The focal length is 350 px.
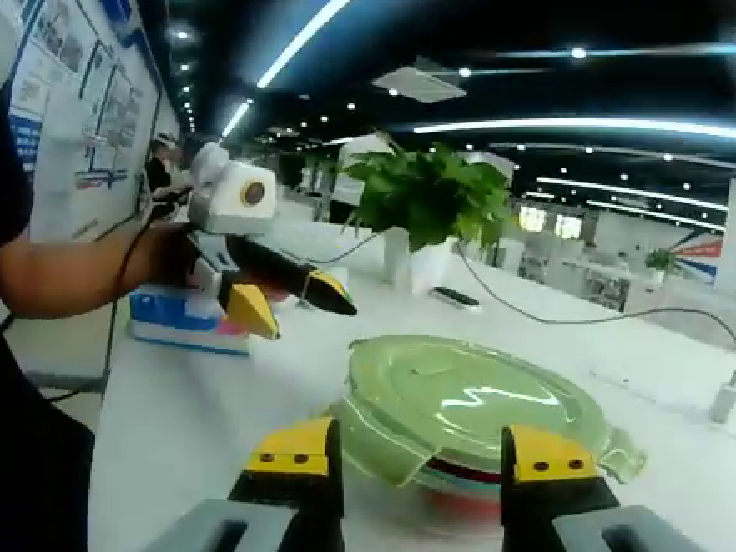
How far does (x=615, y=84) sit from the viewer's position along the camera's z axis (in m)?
2.780

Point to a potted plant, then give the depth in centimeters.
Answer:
[429, 204], 64.3 centimeters

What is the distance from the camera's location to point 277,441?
0.089 meters

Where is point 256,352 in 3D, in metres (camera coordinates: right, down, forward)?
(-0.120, 0.081, 0.357)

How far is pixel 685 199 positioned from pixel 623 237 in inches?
51.25

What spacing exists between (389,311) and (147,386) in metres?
0.415

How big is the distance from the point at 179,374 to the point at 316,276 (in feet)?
0.522

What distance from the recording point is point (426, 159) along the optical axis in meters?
0.653

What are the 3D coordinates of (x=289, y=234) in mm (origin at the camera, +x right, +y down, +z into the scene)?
(-282, -145, 1235)

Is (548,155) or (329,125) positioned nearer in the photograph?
(548,155)

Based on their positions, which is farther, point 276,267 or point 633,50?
point 633,50

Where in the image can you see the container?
[456, 426]

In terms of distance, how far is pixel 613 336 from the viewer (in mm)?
621

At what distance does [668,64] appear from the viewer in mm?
1994

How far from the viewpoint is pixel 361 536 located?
0.517 feet

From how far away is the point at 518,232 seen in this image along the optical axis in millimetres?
4985

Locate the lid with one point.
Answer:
(459,391)

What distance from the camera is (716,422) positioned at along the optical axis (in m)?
0.254

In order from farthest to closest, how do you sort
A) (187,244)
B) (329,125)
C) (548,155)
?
1. (329,125)
2. (548,155)
3. (187,244)

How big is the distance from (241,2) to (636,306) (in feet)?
16.593
